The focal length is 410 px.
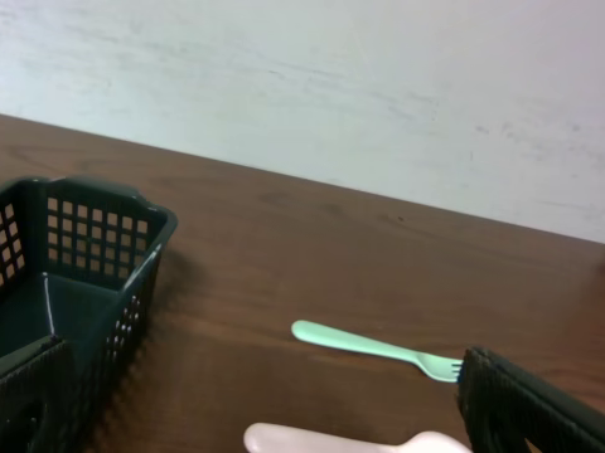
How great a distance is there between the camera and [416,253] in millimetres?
517

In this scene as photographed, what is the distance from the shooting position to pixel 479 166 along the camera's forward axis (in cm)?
62.6

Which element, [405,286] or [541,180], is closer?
[405,286]

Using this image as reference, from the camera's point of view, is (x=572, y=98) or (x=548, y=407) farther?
(x=572, y=98)

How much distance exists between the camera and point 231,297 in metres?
0.36

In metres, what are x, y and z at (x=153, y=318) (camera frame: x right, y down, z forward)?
(-0.120, 0.074, 0.317)

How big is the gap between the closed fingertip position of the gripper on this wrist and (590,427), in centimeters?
6.0

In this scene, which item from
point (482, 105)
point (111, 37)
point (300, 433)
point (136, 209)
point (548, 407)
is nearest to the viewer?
point (548, 407)

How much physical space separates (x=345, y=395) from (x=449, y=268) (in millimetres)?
255

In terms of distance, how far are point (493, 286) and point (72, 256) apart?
446mm

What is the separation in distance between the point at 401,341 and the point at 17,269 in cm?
32.4

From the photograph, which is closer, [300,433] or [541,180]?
[300,433]

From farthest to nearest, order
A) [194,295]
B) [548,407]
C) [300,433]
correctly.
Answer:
[194,295] > [300,433] > [548,407]

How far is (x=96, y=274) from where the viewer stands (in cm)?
32.2

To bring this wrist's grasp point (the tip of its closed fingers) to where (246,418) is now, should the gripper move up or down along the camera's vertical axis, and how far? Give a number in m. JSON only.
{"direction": "down", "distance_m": 0.092}

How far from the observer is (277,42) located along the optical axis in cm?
52.2

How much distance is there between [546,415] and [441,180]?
0.60 meters

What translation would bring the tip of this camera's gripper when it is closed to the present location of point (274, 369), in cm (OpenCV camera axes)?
(-1.2, 7.3, 21.3)

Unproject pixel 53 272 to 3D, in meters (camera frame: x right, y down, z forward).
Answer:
(-0.206, 0.038, 0.320)

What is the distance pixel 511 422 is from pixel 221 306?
0.961ft

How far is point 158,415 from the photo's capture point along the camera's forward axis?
25.1 centimetres

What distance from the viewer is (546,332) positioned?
1.447 ft

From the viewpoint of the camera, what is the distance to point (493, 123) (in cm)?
59.3

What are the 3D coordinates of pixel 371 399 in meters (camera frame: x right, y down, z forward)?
(0.050, 0.128, 0.308)

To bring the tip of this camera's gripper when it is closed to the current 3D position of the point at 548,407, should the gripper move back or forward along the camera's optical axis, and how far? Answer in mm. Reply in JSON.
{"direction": "back", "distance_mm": 24}

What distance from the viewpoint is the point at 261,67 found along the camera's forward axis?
53.7 cm

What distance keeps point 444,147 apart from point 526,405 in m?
0.58
